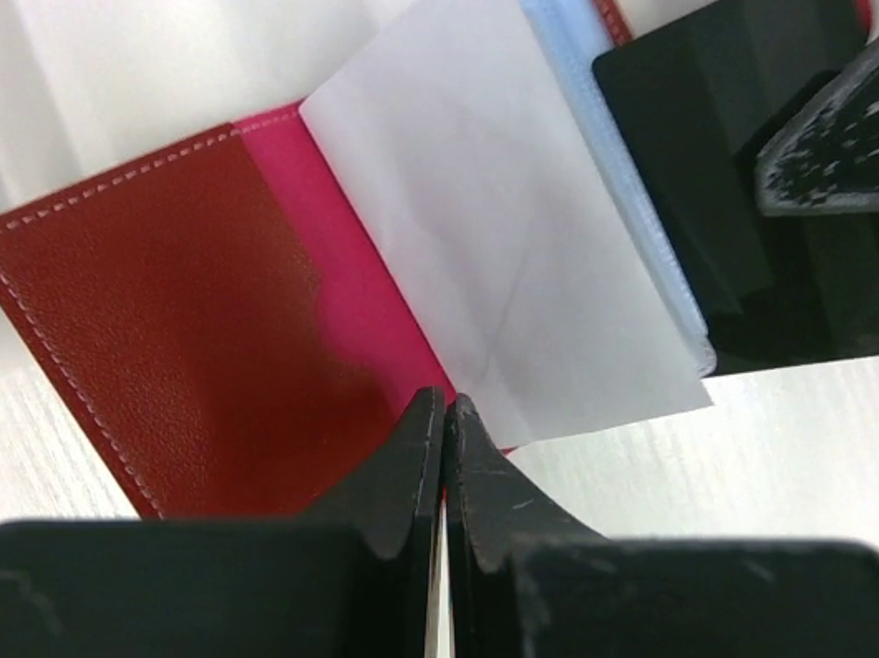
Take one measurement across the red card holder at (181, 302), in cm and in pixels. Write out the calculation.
Actual span ≈ 7.1 cm
Edges: (67, 405), (370, 243)
Span in the image = √((370 - 67)² + (405 - 243)²) = 344 px
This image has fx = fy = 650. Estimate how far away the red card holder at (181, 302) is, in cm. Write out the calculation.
Depth = focal length · actual span / span in the image = 650 · 7.1 / 344 = 13.4 cm
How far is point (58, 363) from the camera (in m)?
0.11
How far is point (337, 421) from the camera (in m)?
0.14
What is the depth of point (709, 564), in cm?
3.2
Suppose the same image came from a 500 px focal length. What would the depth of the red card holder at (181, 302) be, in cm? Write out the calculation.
Depth = focal length · actual span / span in the image = 500 · 7.1 / 344 = 10.3 cm
